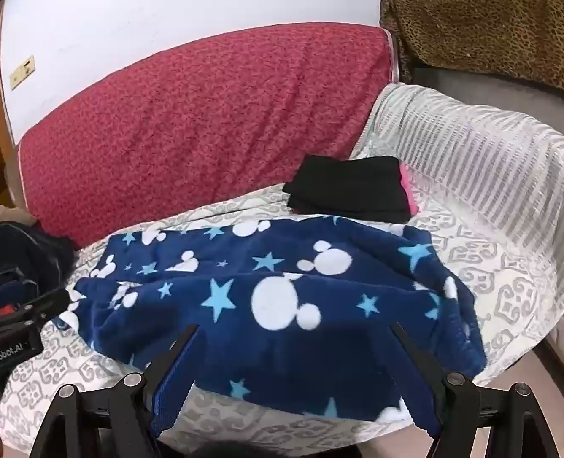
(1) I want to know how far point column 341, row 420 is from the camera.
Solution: About 23.6 centimeters.
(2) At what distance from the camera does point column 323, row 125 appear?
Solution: About 67.2 centimeters.
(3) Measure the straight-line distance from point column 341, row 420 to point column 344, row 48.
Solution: About 85.4 centimeters.
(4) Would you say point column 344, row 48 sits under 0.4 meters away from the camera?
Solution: No.
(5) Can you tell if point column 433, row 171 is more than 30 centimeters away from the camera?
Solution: Yes.
